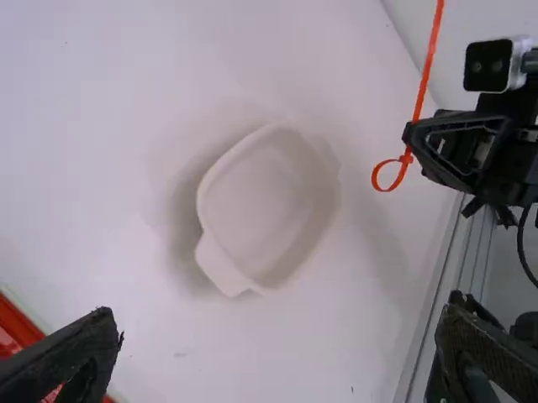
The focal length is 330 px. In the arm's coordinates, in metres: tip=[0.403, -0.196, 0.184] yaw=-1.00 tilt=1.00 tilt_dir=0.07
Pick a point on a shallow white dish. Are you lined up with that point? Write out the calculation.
Shallow white dish: pixel (267, 201)
Spot straight below the gripper: (114, 330)
Gap right in the image ≈ 0.144 m
Gap up in the image ≈ 0.143 m
Image right, in the arm's axes = (cos(yaw), sin(yaw)) = (cos(-1.00), sin(-1.00)) = (0.540, -0.841)
Image up, in the arm's axes = (-sin(yaw), cos(yaw)) = (0.841, 0.540)
Move = gap right × image right + gap up × image up = 0.144 × (0.540, -0.841) + 0.143 × (0.841, 0.540) = (0.198, -0.044) m
New position = tip + move = (0.403, -0.196) + (0.198, -0.044) = (0.601, -0.240) m
Length of the move = √(0.198² + (-0.044)²) = 0.203 m
Lined up (within 0.02 m)? 0.203 ≥ 0.02, so no
